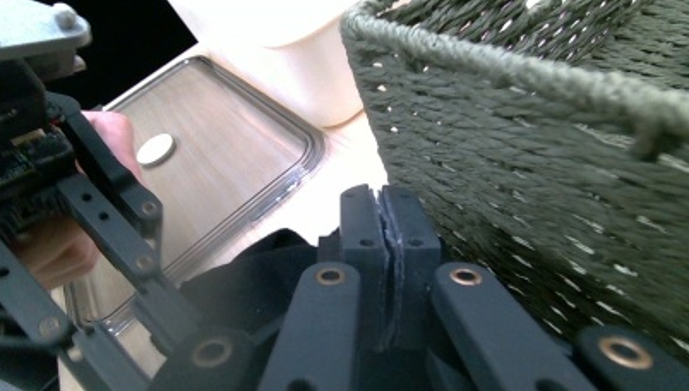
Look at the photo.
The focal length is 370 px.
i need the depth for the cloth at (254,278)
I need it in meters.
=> Roughly 0.195 meters.
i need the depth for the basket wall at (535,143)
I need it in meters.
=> Roughly 0.085 meters.
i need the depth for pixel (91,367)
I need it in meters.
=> Roughly 0.116 meters.
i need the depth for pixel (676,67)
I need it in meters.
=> Roughly 0.202 meters.
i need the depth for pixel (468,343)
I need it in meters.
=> Roughly 0.056 meters.
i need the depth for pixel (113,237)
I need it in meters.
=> Roughly 0.132 meters.
